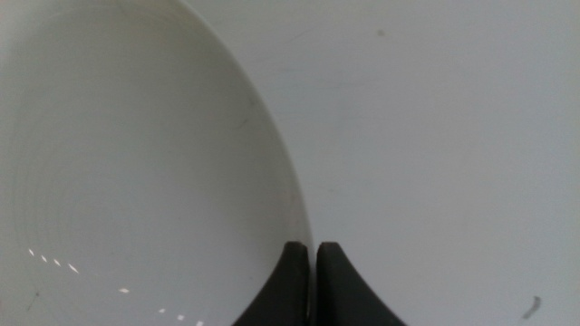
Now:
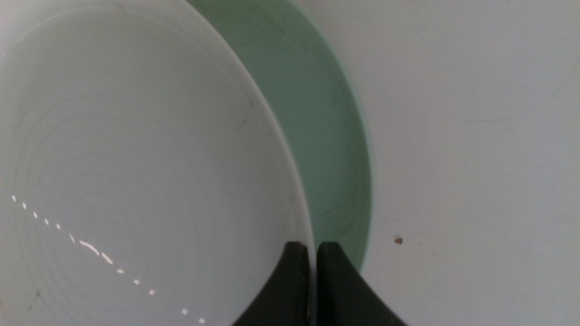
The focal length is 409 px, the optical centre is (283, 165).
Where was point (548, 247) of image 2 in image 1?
hidden
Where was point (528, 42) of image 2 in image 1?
hidden
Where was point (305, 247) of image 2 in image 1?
on the gripper
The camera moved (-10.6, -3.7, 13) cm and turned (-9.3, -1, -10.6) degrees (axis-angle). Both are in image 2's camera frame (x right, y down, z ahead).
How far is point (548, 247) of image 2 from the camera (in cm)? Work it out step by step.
Match in image 1: hidden, so can't triangulate
Depth by eye ≈ 15.1 cm
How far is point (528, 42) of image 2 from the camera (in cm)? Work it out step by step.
Match in image 1: hidden, so can't triangulate
Depth by eye ≈ 15.1 cm
